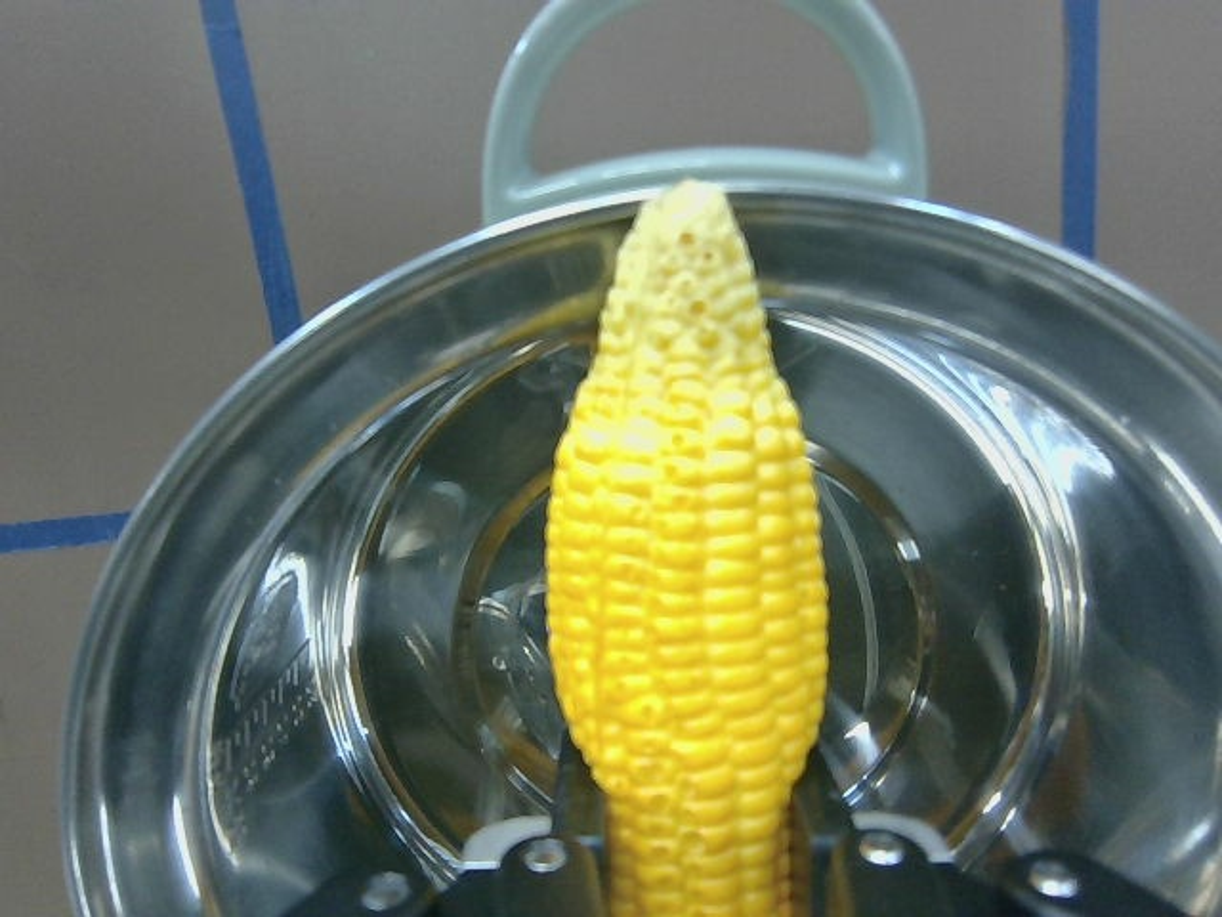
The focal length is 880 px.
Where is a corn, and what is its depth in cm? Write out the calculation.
Position in the image: (684, 549)
Edges: (546, 554), (819, 546)
Size in the image = √((819 − 546)² + (554 − 546)²) = 273 px
True size ≈ 4.5 cm
Depth = focal length × true size ÷ size in the image = 880 × 4.5 ÷ 273 = 14.5 cm
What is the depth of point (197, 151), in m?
0.26
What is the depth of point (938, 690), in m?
0.25
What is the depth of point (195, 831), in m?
0.17
